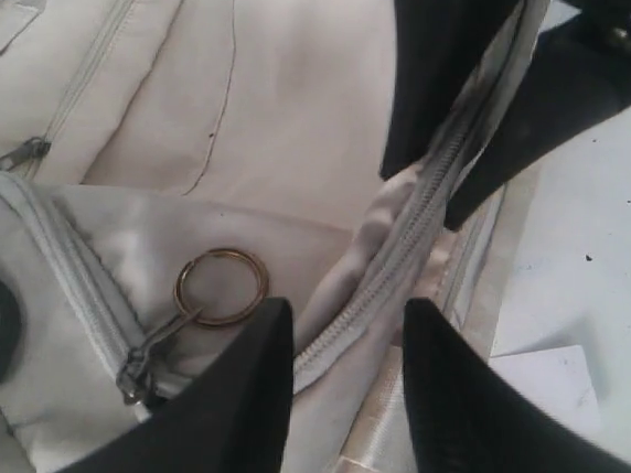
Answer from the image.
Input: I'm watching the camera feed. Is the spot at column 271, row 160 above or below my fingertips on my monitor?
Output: above
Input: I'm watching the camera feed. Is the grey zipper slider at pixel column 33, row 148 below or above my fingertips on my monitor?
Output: above
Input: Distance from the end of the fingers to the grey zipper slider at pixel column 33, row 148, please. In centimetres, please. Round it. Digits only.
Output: 31
